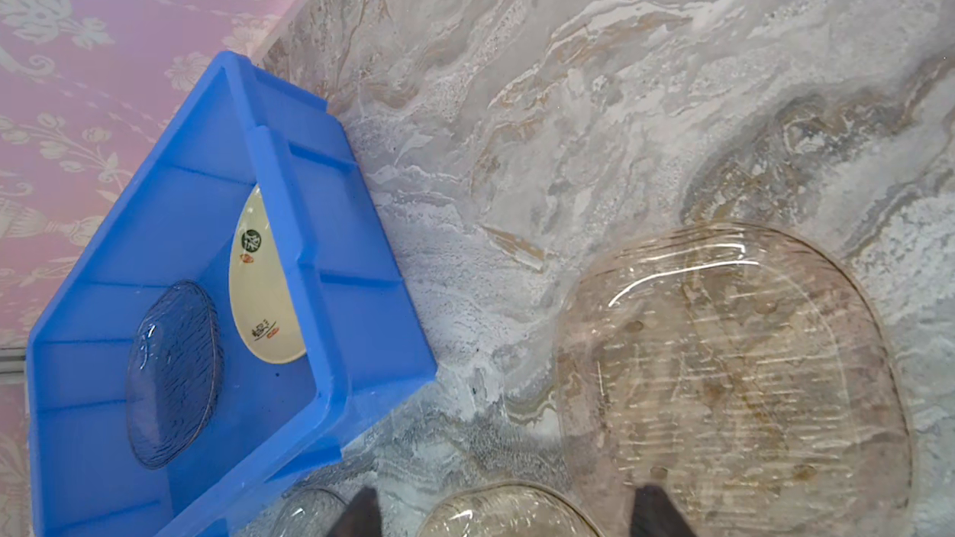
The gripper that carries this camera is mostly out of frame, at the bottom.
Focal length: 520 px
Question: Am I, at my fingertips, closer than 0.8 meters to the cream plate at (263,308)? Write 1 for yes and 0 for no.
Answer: 1

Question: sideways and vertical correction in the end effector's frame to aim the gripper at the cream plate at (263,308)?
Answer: 0.194 meters to the left / 0.163 meters down

